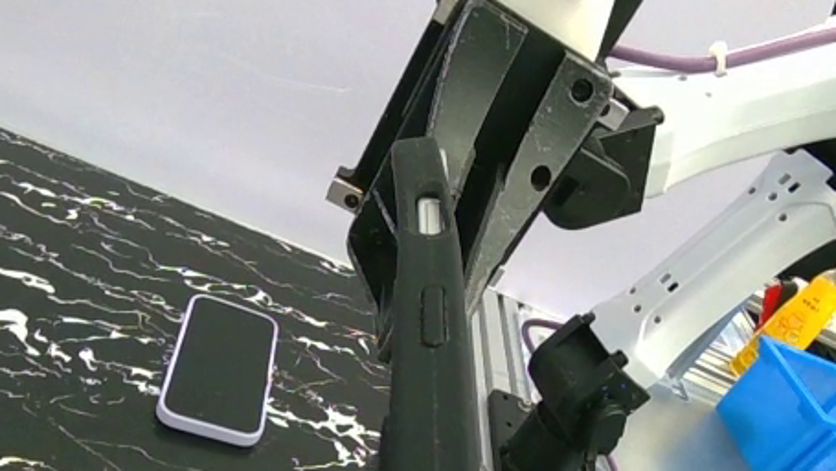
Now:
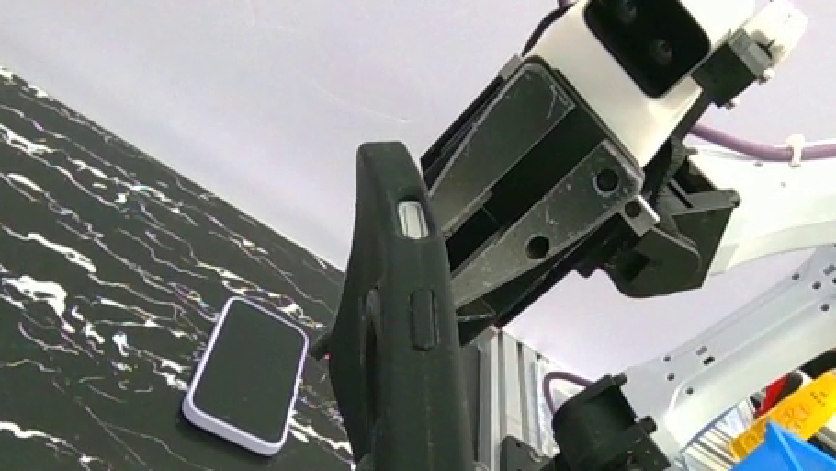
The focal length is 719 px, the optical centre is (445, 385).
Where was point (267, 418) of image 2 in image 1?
[243, 409]
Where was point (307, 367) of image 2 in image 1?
[280, 352]
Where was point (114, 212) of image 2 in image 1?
[67, 229]
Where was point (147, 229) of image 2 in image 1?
[103, 240]
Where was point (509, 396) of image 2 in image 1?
[493, 350]
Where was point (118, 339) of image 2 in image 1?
[84, 355]
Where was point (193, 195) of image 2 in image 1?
[146, 199]
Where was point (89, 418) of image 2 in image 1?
[63, 437]
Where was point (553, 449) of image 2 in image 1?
[538, 396]
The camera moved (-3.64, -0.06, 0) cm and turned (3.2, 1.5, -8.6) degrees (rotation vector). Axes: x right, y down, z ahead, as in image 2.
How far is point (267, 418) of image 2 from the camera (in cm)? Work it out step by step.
Same point in image 1: (243, 409)
Lens distortion: small
Without the rotation = (243, 409) rotated by (-3.2, -1.5, 8.6) degrees = (218, 417)
Disparity in x = 218 - 267 = -49 px
Pixels from centre = 218 - 445 = -227 px
Depth = (focal length · move right - pixels from centre · move ahead) / disparity = (719 · (-3.64) - (-227) · 0) / (-49) = (-2617.16 - 0) / (-49) = -2617.16 / (-49) = 53.4 cm
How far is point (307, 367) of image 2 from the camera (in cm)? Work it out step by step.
Same point in image 1: (280, 352)
Lens distortion: small
Without the rotation = (280, 352) rotated by (-3.2, -1.5, 8.6) degrees = (264, 366)
Disparity in x = 264 - 307 = -43 px
Pixels from centre = 264 - 445 = -181 px
Depth = (focal length · move right - pixels from centre · move ahead) / disparity = (719 · (-3.64) - (-181) · 0) / (-43) = (-2617.16 - 0) / (-43) = -2617.16 / (-43) = 60.9 cm
